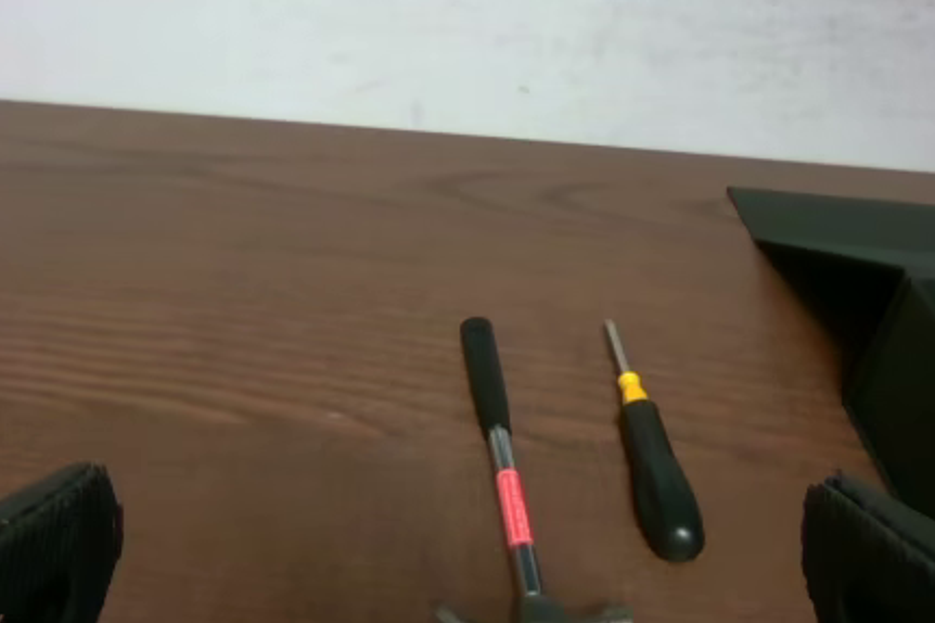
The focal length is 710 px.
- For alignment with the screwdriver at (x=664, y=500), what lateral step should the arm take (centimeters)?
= 8 right
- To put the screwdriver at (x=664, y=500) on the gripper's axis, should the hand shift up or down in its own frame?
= down
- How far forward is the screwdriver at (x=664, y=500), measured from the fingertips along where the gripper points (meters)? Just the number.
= 0.14
